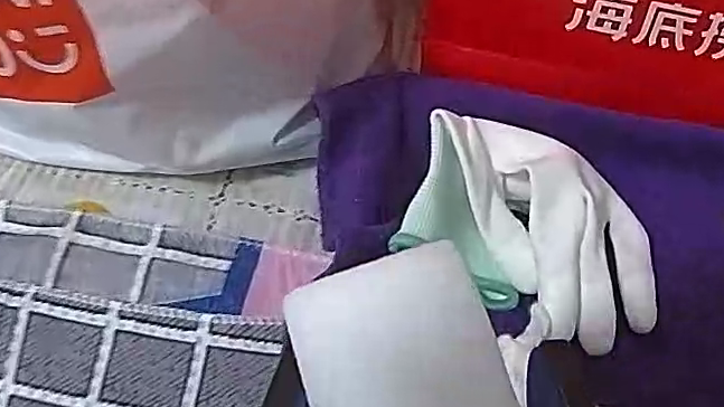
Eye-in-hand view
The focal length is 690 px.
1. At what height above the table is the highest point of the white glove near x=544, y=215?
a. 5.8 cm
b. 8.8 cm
a.
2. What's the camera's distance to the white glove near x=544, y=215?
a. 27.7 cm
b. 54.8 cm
a.
